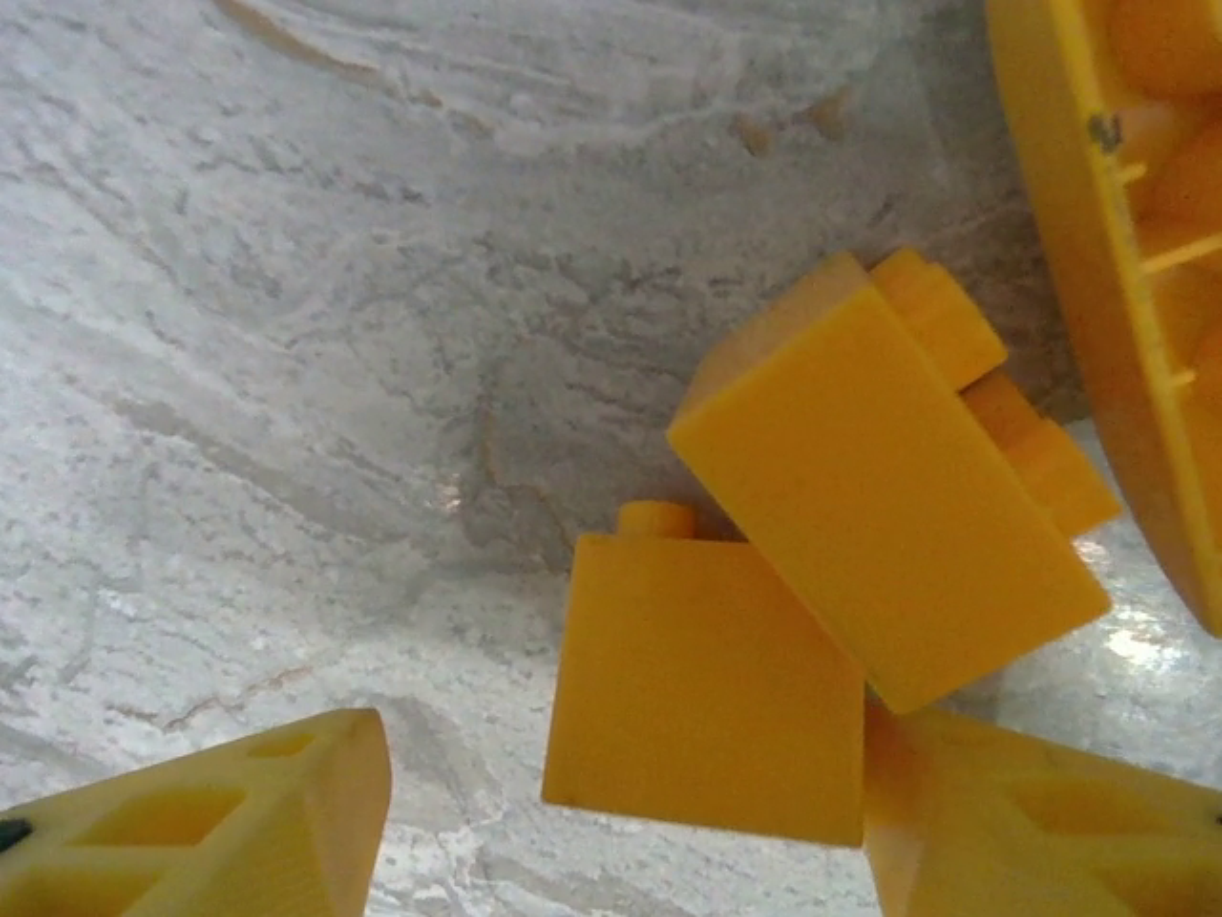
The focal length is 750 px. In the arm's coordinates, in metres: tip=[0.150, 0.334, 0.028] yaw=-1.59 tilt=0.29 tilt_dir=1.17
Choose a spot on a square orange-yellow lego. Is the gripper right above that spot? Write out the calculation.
Square orange-yellow lego: pixel (703, 688)
Spot straight below the gripper: (645, 680)
Offset right in the image ≈ 0.012 m
Offset up in the image ≈ 0.016 m
Image right, in the arm's axes = (cos(yaw), sin(yaw)) = (cos(-1.59), sin(-1.59)) = (-0.019, -1.000)
Image up, in the arm's axes = (-sin(yaw), cos(yaw)) = (1.000, -0.019)
Move = offset right × image right + offset up × image up = 0.012 × (-0.019, -1.000) + 0.016 × (1.000, -0.019) = (0.016, -0.012) m
New position = tip + move = (0.150, 0.334) + (0.016, -0.012) = (0.166, 0.322) m
Distance to move = √(0.016² + (-0.012)²) = 0.02000 m
Lined up (within 0.02 m)? 0.02000 ≥ 0.02, so no
